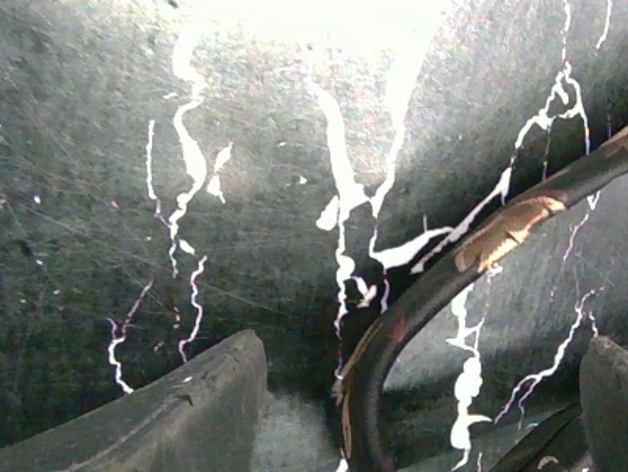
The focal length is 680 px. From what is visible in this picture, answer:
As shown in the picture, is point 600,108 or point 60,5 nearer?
point 60,5

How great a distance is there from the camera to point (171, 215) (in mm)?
145

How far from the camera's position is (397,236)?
0.164 meters

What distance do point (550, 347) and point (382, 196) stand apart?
7.5cm

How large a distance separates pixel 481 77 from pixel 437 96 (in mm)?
13

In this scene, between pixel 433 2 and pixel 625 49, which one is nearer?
pixel 433 2

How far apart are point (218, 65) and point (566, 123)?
0.296ft

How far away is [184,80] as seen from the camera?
0.456 feet

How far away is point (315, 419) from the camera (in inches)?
6.71

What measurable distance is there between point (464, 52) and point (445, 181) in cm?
3.1

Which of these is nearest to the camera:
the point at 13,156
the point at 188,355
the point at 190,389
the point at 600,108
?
the point at 190,389

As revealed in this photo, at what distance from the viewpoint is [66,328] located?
0.144 m

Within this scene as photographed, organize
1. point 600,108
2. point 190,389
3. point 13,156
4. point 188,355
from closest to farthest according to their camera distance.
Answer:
point 190,389 → point 13,156 → point 188,355 → point 600,108

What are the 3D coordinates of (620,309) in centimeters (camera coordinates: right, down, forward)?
(9.5, 2.3, 19.8)

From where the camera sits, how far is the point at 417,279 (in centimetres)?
15.9

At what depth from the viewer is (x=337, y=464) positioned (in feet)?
0.579

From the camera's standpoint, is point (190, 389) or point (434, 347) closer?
point (190, 389)

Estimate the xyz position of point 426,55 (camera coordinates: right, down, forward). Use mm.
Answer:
(26, -41, 154)

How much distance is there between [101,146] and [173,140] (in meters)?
0.013

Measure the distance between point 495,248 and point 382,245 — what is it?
2.7 centimetres

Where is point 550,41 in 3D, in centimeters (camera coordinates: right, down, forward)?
(5.9, -4.9, 16.4)

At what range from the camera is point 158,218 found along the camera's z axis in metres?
0.144

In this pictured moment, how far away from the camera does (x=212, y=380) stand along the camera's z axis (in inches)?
4.66
